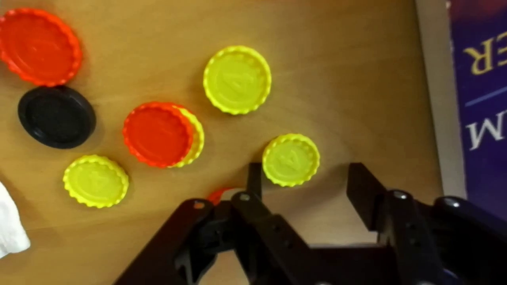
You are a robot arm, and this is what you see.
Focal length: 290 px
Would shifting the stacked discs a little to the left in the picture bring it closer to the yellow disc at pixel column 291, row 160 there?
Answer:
No.
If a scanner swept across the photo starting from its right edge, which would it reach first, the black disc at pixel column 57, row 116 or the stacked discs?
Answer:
The stacked discs.
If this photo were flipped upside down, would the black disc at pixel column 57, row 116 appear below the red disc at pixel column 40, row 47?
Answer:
No.
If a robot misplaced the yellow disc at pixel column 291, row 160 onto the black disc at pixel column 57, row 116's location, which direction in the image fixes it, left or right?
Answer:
Right.
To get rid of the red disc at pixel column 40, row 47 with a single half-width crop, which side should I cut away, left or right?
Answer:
Left.
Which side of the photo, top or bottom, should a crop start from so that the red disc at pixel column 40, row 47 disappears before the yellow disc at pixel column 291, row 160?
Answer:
Top.
